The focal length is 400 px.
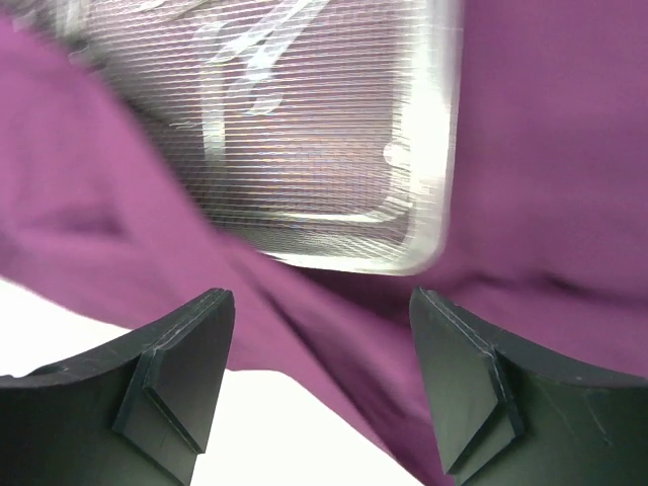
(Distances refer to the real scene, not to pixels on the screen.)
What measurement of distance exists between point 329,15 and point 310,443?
35.1 cm

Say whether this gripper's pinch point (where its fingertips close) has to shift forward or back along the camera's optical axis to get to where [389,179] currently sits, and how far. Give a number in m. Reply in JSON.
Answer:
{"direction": "forward", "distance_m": 0.121}

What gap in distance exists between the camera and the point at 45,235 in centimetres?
31.1

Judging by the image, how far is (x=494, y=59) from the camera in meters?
0.251

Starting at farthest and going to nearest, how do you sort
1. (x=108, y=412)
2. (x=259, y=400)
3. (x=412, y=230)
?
(x=259, y=400)
(x=412, y=230)
(x=108, y=412)

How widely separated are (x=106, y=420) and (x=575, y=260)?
280mm

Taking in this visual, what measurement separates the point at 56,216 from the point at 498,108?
1.117ft

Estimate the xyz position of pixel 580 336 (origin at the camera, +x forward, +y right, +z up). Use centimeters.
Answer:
(26.7, 17.5, -6.4)

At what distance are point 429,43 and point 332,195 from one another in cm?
11.9

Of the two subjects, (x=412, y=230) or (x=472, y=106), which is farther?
(x=472, y=106)

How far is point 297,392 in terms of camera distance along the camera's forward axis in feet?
1.156

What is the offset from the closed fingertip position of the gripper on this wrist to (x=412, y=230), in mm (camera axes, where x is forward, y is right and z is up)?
(74, 54, 25)

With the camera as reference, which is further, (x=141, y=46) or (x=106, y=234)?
(x=141, y=46)

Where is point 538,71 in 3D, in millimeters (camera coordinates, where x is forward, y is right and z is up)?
(244, 134, 106)

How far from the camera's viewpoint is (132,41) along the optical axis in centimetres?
32.7

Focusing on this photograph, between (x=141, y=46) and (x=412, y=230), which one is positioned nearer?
(x=412, y=230)

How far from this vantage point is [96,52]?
1.116ft

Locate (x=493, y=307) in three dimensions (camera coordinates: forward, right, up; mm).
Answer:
(282, 122, -47)

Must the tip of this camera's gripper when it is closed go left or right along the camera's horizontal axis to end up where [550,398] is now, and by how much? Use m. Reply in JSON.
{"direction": "right", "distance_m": 0.037}

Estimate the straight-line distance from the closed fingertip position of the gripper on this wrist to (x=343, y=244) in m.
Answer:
0.107

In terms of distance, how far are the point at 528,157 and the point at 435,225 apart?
0.092m

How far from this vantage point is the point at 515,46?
0.245 meters

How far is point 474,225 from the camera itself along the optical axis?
0.903 feet

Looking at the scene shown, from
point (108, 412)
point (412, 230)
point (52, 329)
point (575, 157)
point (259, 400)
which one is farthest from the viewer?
point (52, 329)

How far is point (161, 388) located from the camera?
0.086 m

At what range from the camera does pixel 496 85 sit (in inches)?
9.98

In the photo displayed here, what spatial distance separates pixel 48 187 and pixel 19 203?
2.6 centimetres
